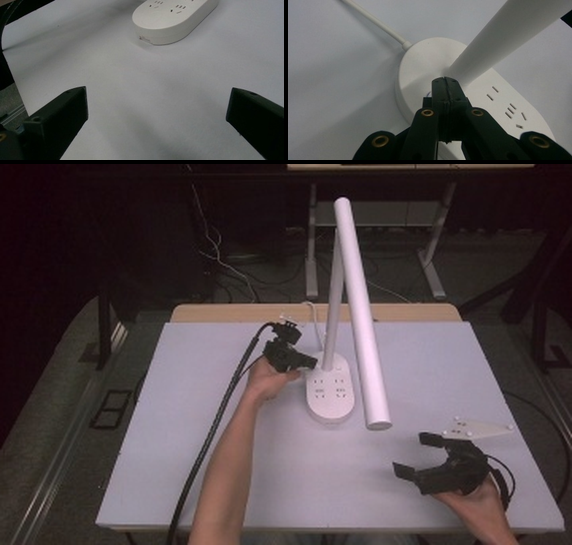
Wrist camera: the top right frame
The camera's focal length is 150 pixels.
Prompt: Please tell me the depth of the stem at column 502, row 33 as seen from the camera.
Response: The depth is 7.3 centimeters.

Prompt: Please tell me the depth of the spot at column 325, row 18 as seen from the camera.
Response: The depth is 15.3 centimeters.

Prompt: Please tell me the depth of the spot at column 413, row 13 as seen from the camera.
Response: The depth is 19.9 centimeters.

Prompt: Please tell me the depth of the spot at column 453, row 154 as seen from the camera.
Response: The depth is 10.2 centimeters.

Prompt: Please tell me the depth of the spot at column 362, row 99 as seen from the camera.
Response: The depth is 13.0 centimeters.

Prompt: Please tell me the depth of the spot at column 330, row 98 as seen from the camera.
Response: The depth is 12.3 centimeters.

